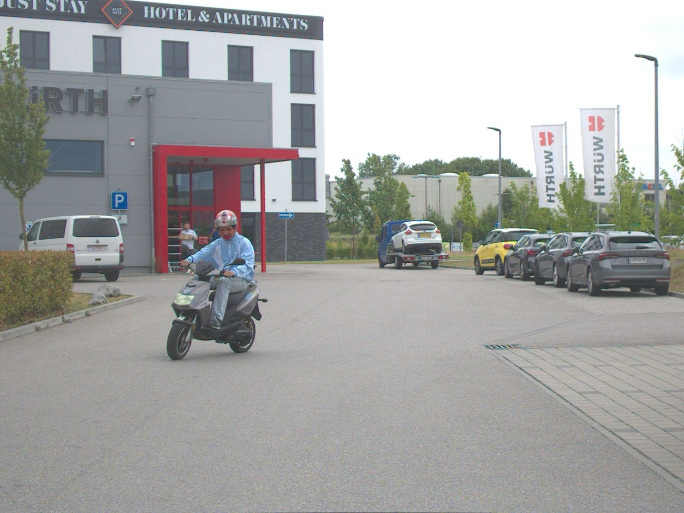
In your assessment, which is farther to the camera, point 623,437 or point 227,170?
point 227,170

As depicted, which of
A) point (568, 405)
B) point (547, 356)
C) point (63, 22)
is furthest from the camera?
point (63, 22)

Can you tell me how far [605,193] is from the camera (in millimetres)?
60158

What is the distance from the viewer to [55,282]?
2310 centimetres

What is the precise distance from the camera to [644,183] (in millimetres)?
56680

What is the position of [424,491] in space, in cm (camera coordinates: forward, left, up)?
(837, -47, -133)

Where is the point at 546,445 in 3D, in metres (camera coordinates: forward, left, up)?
(10.31, -1.45, -1.33)

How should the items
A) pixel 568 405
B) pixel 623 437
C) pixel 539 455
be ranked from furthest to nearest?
pixel 568 405
pixel 623 437
pixel 539 455

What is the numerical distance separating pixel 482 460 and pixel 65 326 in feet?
45.4

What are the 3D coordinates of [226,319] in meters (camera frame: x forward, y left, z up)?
(17.37, 1.37, -0.74)

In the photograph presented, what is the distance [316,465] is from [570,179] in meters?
59.4

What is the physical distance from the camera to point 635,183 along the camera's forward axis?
56984 millimetres

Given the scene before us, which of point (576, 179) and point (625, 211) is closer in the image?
point (625, 211)

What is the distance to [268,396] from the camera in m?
13.0

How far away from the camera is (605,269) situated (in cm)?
3313

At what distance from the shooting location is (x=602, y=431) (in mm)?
11025

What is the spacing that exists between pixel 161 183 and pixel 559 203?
78.3 feet

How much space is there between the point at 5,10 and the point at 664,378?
223 ft

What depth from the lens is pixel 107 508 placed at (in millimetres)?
7776

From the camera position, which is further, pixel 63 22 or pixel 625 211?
pixel 63 22

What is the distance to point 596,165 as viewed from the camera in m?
60.2

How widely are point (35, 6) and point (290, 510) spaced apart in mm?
73881

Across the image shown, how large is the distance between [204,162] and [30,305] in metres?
31.5
